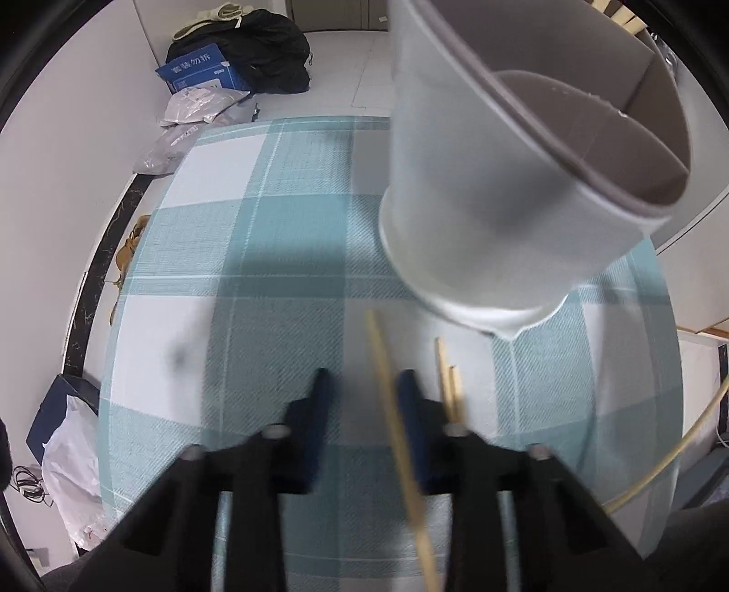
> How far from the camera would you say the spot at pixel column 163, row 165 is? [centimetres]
67.1 centimetres
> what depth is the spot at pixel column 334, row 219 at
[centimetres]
15.5 centimetres
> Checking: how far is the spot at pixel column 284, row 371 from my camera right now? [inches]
4.9 inches
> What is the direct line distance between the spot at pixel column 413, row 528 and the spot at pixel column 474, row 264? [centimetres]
11.7 centimetres
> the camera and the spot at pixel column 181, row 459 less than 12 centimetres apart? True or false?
true
